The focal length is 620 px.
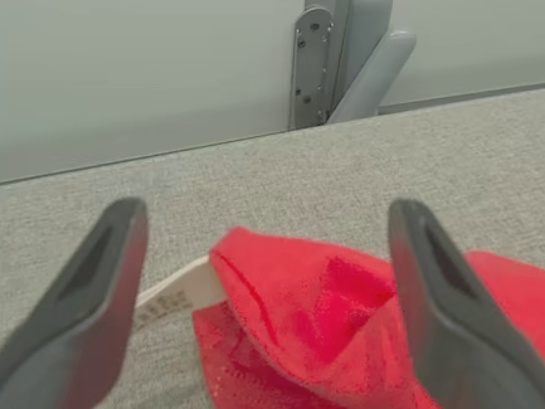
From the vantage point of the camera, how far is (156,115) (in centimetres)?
58.0

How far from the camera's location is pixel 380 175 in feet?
0.941

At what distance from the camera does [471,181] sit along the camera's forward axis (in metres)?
0.284

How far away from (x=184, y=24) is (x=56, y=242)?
12.30 inches

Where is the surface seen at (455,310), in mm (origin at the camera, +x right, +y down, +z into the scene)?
(24, 14, 82)

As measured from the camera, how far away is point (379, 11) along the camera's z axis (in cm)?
57.1

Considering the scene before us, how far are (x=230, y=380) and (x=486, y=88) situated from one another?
0.591 meters

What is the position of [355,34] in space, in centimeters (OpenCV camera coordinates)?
(7.9, -16.3, 58.1)

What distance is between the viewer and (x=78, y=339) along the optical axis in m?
0.076

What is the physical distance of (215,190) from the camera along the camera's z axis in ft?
0.905

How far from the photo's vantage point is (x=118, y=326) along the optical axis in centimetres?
8.5

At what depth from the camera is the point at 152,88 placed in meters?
0.555

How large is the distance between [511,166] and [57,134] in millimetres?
420

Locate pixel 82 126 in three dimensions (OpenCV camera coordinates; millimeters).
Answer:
(-178, -74, 568)

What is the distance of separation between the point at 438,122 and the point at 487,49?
376 millimetres

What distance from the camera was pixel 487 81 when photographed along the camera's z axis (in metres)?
0.679

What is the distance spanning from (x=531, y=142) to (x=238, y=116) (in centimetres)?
34.9
